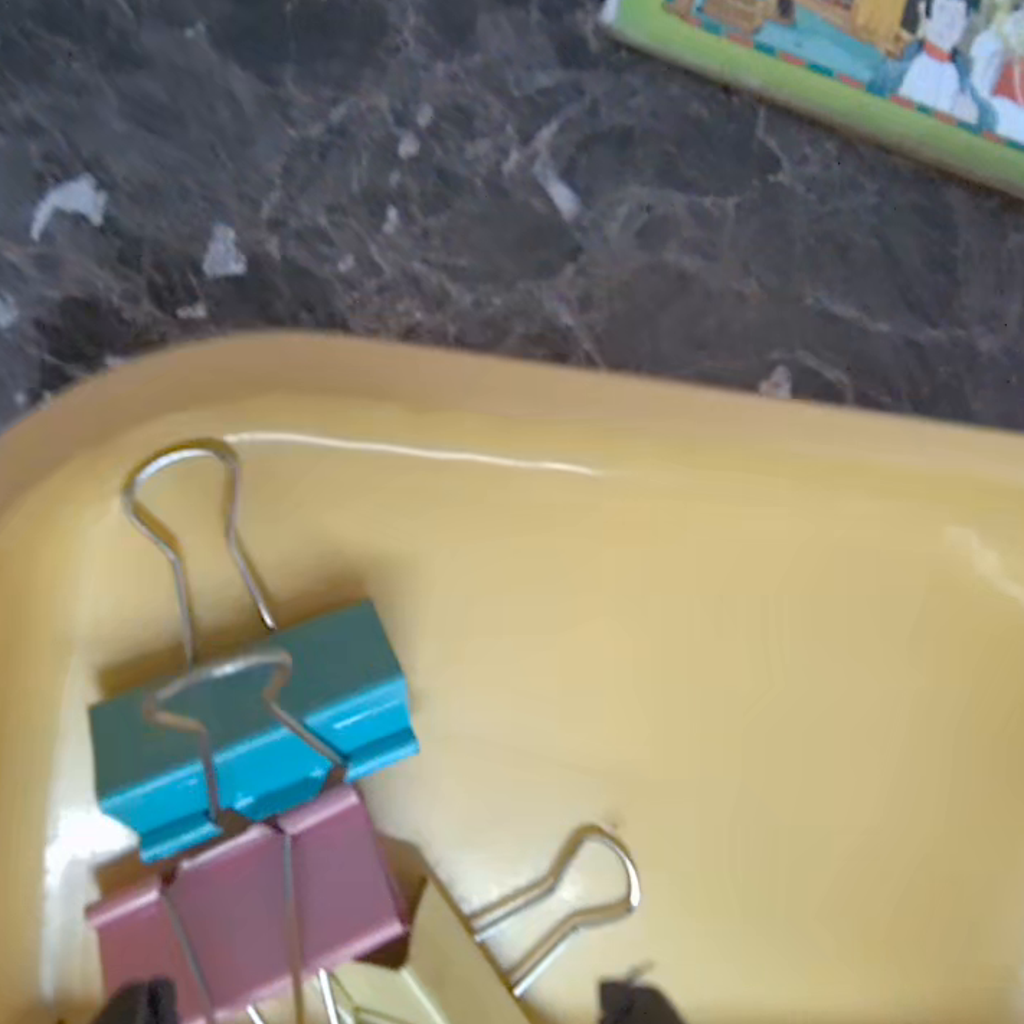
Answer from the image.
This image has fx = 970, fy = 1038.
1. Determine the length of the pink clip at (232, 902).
About 5.0 centimeters.
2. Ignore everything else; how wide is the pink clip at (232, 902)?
I'd say 2.5 centimeters.
